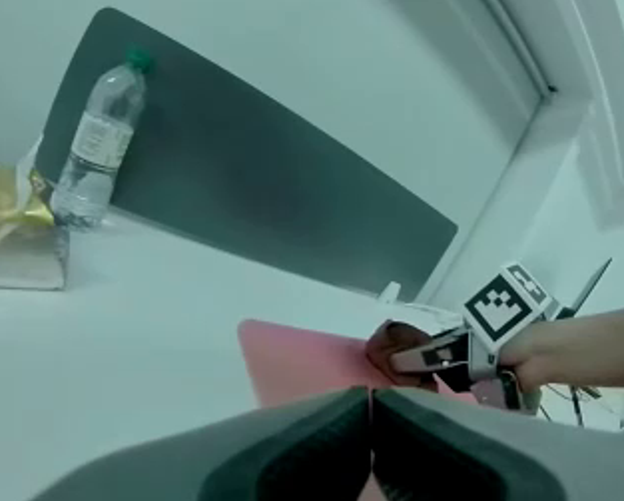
Prompt: Could you estimate how far the surface at column 130, row 74 is from the camera, in millimeters?
Response: 296

Prompt: Could you estimate how far the surface at column 537, row 12 is from the camera, in millimeters?
Response: 672

Prompt: Could you estimate how far the surface at column 286, row 294 is from the camera, in millimeters?
Response: 487

Prompt: Could you estimate how far the surface at column 222, row 80 is from the camera, in millimeters?
Response: 387

Prompt: Could you estimate how far the surface at column 551, row 342 is from the camera, in millimeters?
Response: 228

